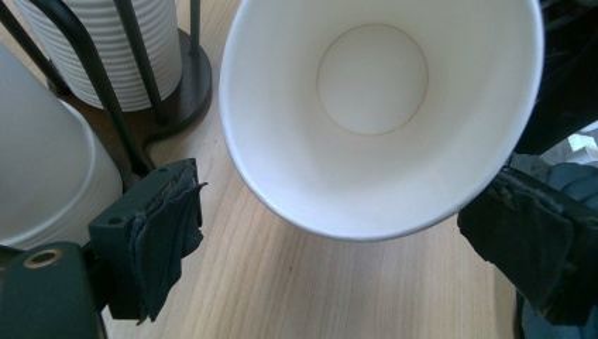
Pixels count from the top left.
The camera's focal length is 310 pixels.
<question>I'm checking: the cup seen at (373, 106) further than 52mm from the camera?</question>
<answer>yes</answer>
<question>I'm checking: pixel (560, 271) further than 34mm from the camera?</question>
<answer>yes</answer>
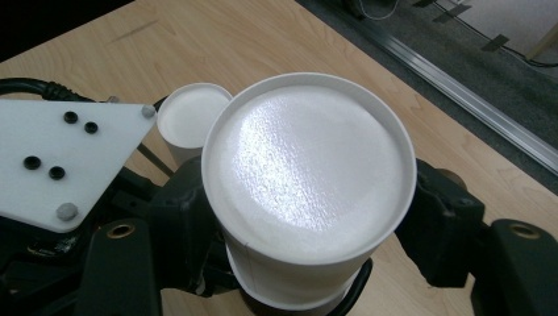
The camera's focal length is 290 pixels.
<question>I'm checking: the top cup seen at (309, 171) further than 200mm from the camera?</question>
<answer>no</answer>
<question>I'm checking: pixel (452, 267) further than 200mm from the camera?</question>
<answer>no</answer>
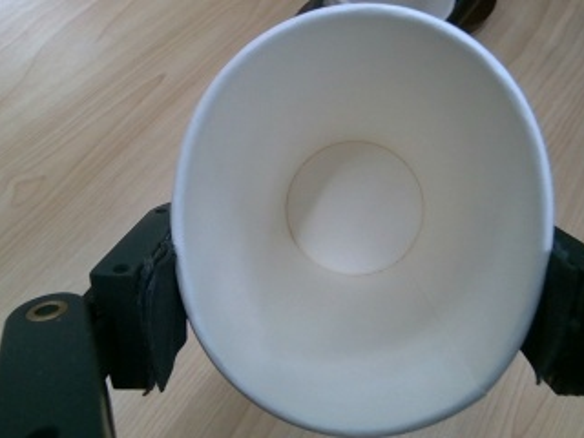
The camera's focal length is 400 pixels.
<question>I'm checking: the cup seen at (362, 214) further than 300mm from the camera?</question>
<answer>no</answer>
<question>I'm checking: pixel (59, 90) further than 530mm from the camera?</question>
<answer>no</answer>
